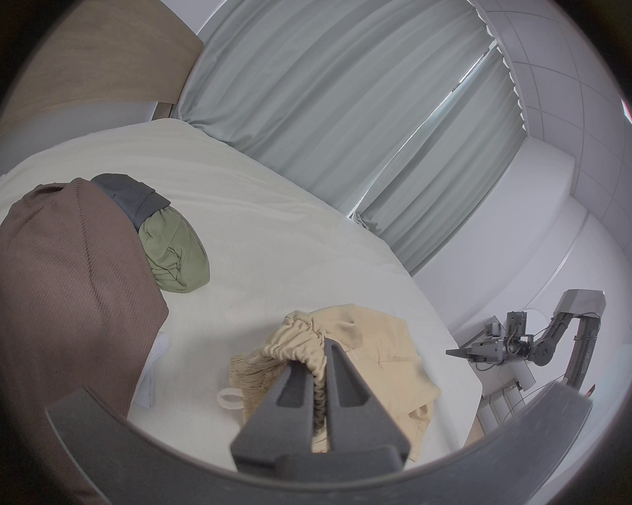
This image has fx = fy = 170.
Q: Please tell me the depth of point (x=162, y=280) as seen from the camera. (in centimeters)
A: 17.2 cm
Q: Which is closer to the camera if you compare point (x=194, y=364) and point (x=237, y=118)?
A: point (x=194, y=364)
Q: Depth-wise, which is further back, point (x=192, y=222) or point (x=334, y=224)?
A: point (x=334, y=224)
